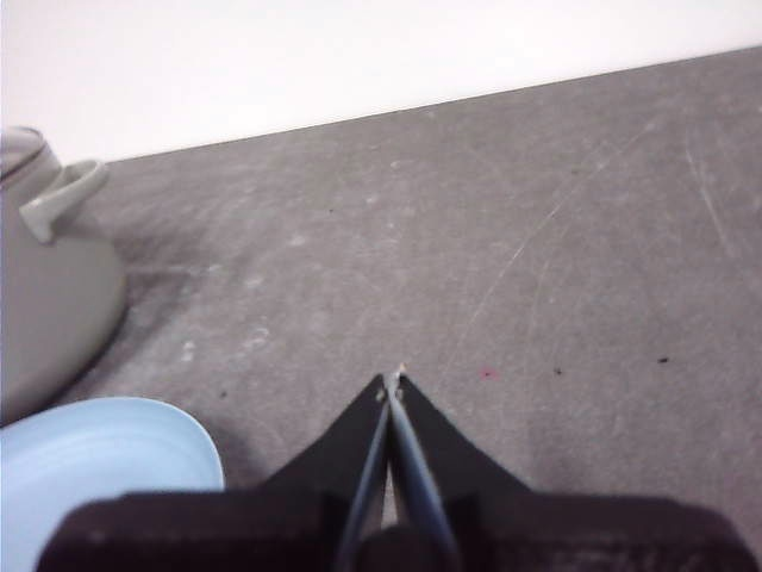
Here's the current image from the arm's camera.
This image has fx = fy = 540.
### Suppose two grippers wait at opposite side edges of the image. Which one, left or right, has the longer reach to the plate @ (97, 478)?
Right.

### To get the plate @ (97, 478) more centred, should the arm rotate the camera a bit left?
Yes.

